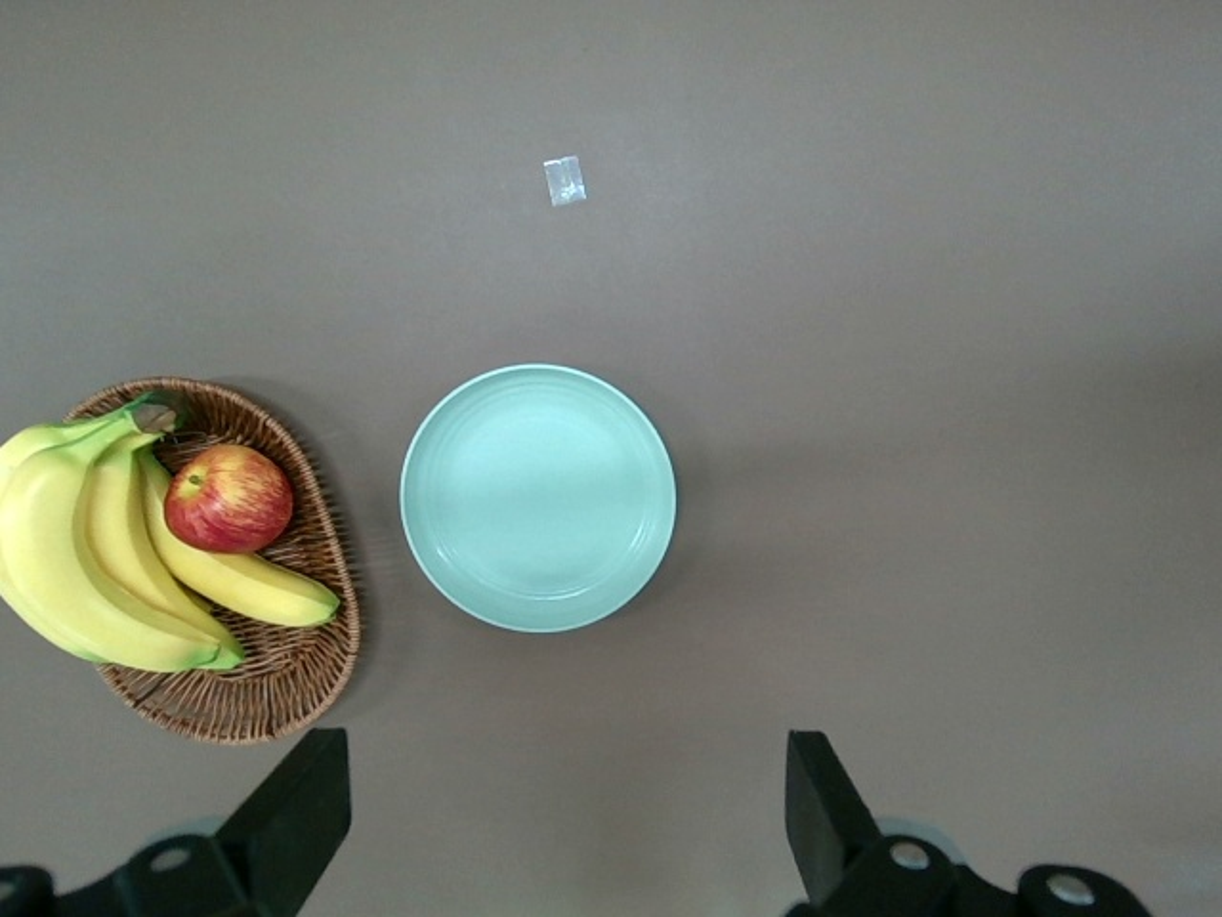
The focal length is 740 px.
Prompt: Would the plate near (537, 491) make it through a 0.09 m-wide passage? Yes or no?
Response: no

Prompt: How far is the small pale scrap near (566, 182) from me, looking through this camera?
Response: Maybe 0.51 m.

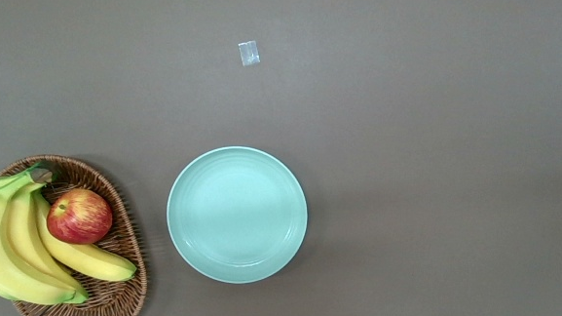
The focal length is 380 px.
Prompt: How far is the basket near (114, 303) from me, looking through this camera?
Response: Maybe 0.56 m.

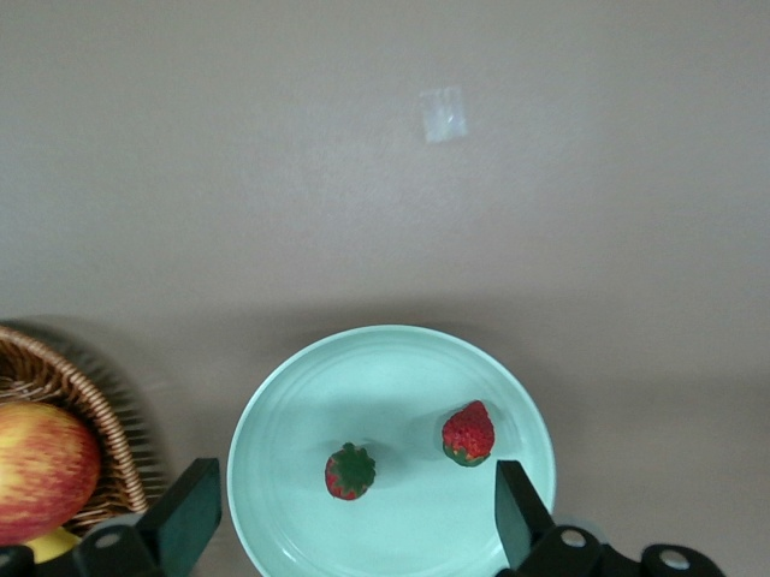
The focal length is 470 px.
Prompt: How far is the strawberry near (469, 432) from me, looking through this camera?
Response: Maybe 0.27 m.

